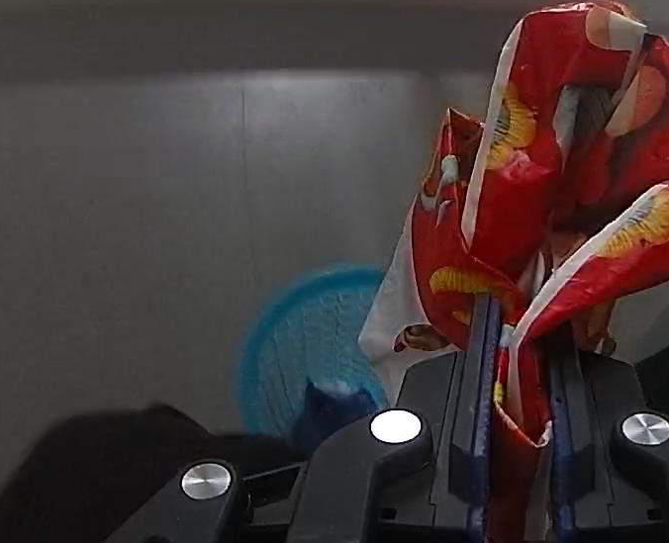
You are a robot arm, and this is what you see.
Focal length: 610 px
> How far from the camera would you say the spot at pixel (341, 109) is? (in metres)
1.156 metres
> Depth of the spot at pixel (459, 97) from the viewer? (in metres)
1.219 metres
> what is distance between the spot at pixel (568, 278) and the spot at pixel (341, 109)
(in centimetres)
110.6 centimetres
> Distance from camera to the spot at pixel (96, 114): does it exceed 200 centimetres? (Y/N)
N
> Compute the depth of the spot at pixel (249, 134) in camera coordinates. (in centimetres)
108.3 centimetres
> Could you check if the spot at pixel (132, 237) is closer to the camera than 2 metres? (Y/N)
Y
